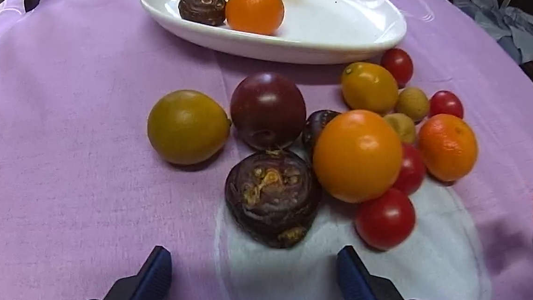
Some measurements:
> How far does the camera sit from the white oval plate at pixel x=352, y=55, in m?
0.173
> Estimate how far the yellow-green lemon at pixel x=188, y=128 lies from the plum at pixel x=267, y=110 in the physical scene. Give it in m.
0.039
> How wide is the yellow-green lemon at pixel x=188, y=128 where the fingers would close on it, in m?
0.039
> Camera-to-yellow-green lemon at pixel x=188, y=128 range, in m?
0.130
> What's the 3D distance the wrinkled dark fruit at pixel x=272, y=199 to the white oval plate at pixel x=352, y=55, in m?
0.123
